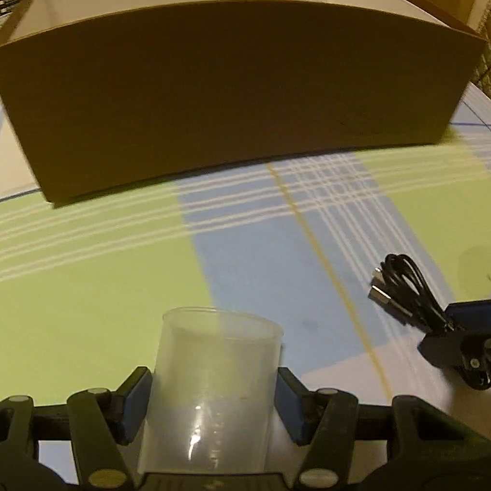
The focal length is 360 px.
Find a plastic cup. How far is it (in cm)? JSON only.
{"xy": [209, 414], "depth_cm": 12.6}
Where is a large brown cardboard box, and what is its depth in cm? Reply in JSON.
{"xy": [120, 81], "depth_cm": 16.3}
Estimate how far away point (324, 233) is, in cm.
21.5
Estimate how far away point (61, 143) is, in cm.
18.4
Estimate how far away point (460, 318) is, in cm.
15.7
